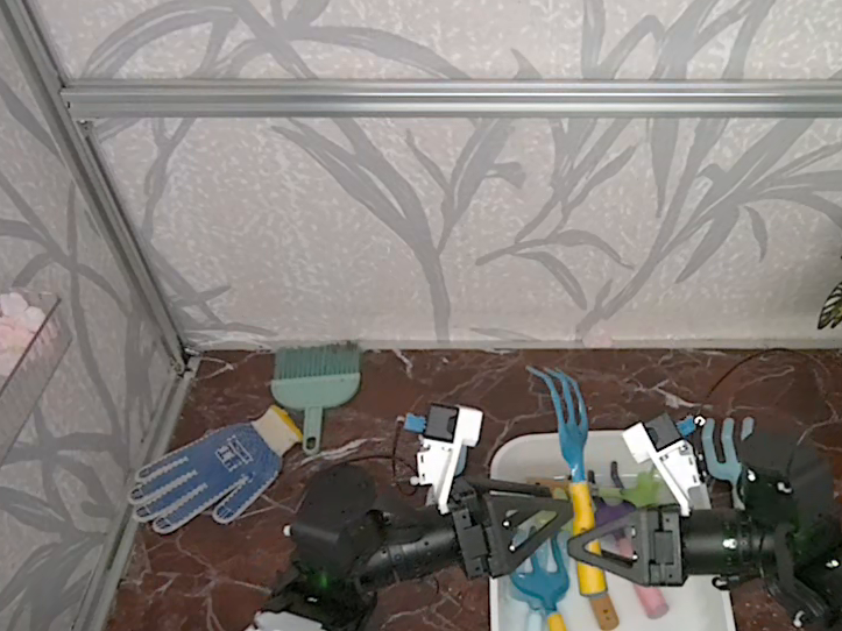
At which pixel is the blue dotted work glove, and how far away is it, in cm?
(236, 462), 109.9 cm
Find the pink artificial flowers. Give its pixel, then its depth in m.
(11, 334), 0.769 m
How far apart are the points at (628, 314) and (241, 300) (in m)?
0.55
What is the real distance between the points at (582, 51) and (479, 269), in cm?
33.1
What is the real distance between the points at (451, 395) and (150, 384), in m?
0.43
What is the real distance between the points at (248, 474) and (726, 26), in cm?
77.1
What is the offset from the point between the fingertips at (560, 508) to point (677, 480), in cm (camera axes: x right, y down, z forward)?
10.0, -2.6, -2.2
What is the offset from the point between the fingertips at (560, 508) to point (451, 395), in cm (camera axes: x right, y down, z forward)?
-14.4, -11.3, 41.4
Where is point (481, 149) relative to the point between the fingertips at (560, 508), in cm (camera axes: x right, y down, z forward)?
-9.1, -40.5, 27.3
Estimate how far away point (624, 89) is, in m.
0.97
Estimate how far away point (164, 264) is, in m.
1.15
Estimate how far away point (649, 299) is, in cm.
121.3
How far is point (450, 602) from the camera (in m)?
0.98
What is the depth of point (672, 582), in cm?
69.4
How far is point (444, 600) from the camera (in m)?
0.98
